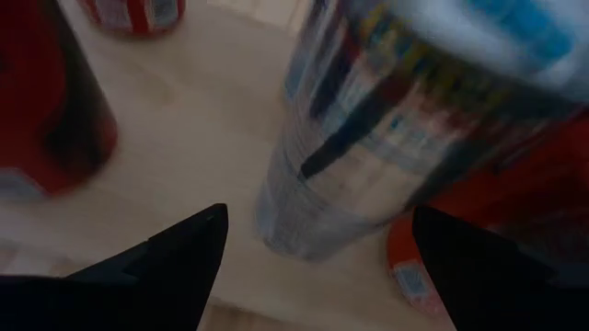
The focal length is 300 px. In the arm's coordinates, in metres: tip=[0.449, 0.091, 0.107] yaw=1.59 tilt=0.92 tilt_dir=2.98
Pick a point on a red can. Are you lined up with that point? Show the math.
Red can: at (140, 17)
Where the gripper would land if lowered straight down: (324, 220)
Offset right in the picture ≈ -0.103 m
Offset up in the picture ≈ 0.133 m
Picture right, in the arm's axes = (cos(yaw), sin(yaw)) = (cos(1.59), sin(1.59)) = (-0.019, 1.000)
Picture up, in the arm's axes = (-sin(yaw), cos(yaw)) = (-1.000, -0.019)
Move = offset right × picture right + offset up × picture up = -0.103 × (-0.019, 1.000) + 0.133 × (-1.000, -0.019) = (-0.131, -0.106) m
Goal = tip + move = (0.449, 0.091) + (-0.131, -0.106) = (0.318, -0.015) m
Distance to move = √((-0.131)² + (-0.106)²) = 0.169 m
Lined up (within 0.02 m)? 0.169 ≥ 0.02, so no
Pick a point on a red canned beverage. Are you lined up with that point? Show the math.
Red canned beverage: at (58, 127)
Where the gripper would land if lowered straight down: (324, 220)
Offset right in the picture ≈ -0.101 m
Offset up in the picture ≈ 0.030 m
Picture right, in the arm's axes = (cos(yaw), sin(yaw)) = (cos(1.59), sin(1.59)) = (-0.019, 1.000)
Picture up, in the arm's axes = (-sin(yaw), cos(yaw)) = (-1.000, -0.019)
Move = offset right × picture right + offset up × picture up = -0.101 × (-0.019, 1.000) + 0.030 × (-1.000, -0.019) = (-0.028, -0.102) m
Goal = tip + move = (0.449, 0.091) + (-0.028, -0.102) = (0.421, -0.011) m
Distance to move = √((-0.028)² + (-0.102)²) = 0.106 m
Lined up (within 0.02 m)? 0.106 ≥ 0.02, so no
